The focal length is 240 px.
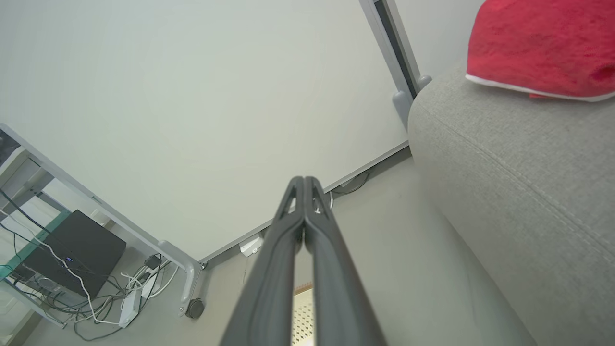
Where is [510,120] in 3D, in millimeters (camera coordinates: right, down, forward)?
(213, -53, 238)

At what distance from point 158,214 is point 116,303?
2.948 feet

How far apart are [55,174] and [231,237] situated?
0.570m

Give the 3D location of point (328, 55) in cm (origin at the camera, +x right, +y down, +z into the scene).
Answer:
(5.7, -29.5, 59.4)

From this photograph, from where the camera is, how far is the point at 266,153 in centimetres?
71.5

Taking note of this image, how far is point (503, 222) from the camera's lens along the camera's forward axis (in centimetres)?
22.5

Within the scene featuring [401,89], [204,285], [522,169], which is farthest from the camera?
[204,285]

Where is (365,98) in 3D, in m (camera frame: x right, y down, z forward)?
(0.169, -0.205, 0.660)

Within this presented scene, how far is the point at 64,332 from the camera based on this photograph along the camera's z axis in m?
1.325

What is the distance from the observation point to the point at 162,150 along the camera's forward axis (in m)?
0.677

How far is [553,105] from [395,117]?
1.647 ft

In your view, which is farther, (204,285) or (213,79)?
(204,285)

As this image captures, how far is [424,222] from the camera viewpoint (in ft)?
1.970

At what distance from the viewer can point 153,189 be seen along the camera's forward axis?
2.423 feet

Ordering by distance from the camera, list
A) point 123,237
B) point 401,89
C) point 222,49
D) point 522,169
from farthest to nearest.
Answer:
point 123,237, point 401,89, point 222,49, point 522,169

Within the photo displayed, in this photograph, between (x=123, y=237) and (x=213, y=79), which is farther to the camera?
(x=123, y=237)

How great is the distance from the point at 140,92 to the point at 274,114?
1.134ft

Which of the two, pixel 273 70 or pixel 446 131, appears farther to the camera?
pixel 273 70

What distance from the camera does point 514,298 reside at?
0.866ft

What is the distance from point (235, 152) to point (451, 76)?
0.563m

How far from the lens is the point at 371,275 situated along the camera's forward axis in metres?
0.579

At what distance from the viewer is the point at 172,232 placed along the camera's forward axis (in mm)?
838

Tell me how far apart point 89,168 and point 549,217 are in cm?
98.3
